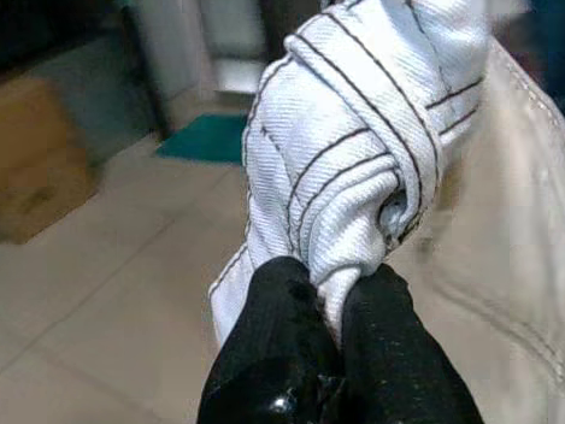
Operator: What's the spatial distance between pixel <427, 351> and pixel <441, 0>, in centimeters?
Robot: 6.5 centimeters
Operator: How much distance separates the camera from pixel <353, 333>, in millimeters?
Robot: 69 millimeters
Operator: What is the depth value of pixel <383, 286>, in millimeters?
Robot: 76 millimeters
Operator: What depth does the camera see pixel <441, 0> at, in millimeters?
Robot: 91 millimeters
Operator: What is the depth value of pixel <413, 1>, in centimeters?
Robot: 9.2 centimeters
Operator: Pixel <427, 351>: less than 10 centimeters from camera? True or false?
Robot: true
